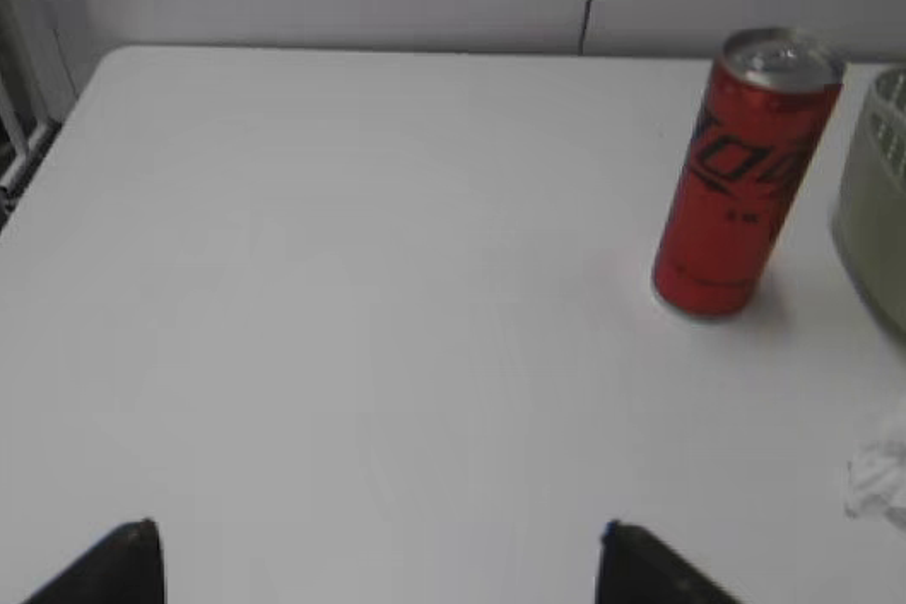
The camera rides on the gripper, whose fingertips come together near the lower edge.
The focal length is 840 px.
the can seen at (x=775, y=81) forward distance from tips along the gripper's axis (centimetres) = 31.5
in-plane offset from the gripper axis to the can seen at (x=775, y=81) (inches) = right by 7.5, then up by 2.0
